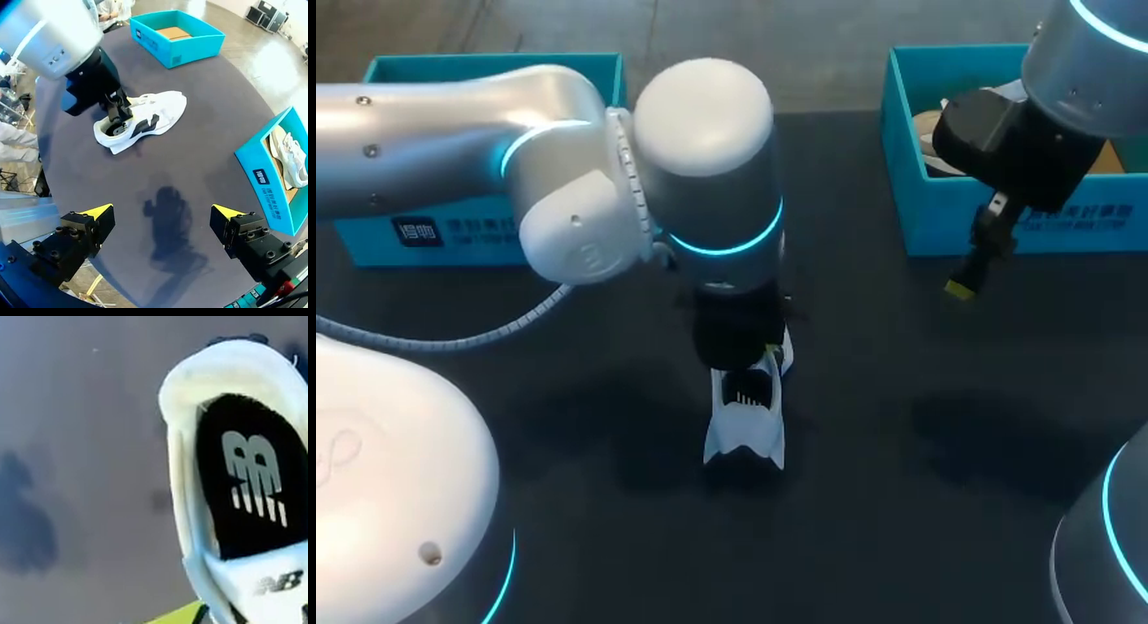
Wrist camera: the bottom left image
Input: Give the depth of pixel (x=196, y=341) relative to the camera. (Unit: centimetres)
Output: ~19.9 centimetres
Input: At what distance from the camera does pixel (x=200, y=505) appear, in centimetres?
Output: ~14.0 centimetres
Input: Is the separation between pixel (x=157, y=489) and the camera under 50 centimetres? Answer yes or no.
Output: yes
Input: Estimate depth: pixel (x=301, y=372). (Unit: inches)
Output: ~6.8 inches
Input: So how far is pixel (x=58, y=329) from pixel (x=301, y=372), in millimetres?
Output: ~215 millimetres
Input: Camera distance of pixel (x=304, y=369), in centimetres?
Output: ~17.2 centimetres
